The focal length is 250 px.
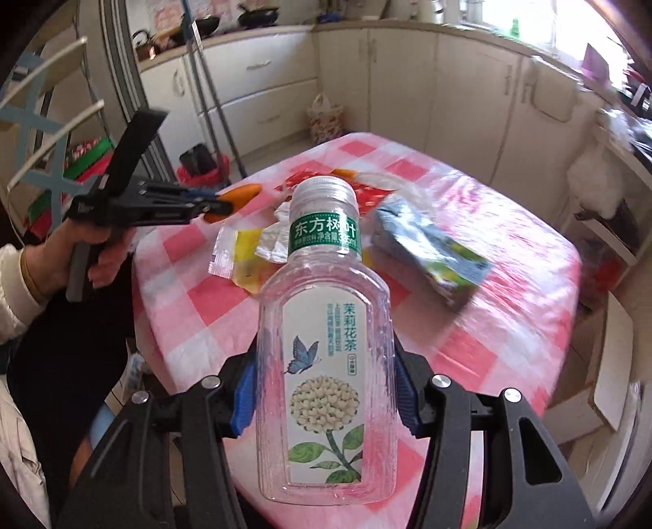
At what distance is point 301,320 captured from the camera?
0.298 ft

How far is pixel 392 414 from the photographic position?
0.260ft

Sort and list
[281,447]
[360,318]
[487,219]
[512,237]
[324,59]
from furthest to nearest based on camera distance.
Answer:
[324,59] > [487,219] > [512,237] > [360,318] > [281,447]

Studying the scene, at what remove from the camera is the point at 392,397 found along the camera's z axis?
83 millimetres

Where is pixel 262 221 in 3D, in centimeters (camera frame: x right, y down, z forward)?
(-8.5, -7.0, 32.6)

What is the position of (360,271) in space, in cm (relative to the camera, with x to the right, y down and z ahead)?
(1.5, -0.1, 10.6)

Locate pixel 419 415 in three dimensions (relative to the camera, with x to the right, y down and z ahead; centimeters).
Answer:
(3.0, 4.5, 6.6)

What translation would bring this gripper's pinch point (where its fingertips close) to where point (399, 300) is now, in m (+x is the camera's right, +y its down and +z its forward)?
(0.073, -0.010, 0.113)

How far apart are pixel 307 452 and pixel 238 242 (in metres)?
0.272

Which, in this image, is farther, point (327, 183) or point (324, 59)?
point (324, 59)

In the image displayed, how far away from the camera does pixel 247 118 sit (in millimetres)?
1089

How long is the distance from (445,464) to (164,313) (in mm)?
290

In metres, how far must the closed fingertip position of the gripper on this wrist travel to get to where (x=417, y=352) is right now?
0.118

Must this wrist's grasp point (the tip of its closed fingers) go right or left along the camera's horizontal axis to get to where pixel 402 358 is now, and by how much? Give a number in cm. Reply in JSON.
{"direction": "right", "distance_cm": 3.0}

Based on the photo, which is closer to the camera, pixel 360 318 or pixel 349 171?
pixel 360 318

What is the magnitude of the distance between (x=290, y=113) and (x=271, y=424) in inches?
60.79

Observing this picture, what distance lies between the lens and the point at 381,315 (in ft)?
0.316

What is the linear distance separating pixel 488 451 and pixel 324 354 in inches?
2.76

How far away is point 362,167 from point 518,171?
35.14 inches

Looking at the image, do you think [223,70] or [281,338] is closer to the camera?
[281,338]

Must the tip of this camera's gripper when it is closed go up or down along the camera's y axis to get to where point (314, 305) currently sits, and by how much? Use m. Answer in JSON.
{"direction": "up", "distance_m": 0.025}

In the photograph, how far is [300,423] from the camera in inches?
2.83

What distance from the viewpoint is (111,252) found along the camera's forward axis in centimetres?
18.0

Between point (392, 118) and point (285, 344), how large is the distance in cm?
138.9

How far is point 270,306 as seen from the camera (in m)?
0.099

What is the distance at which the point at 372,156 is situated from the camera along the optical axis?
0.429 m

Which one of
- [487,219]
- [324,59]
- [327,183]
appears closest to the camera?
[327,183]
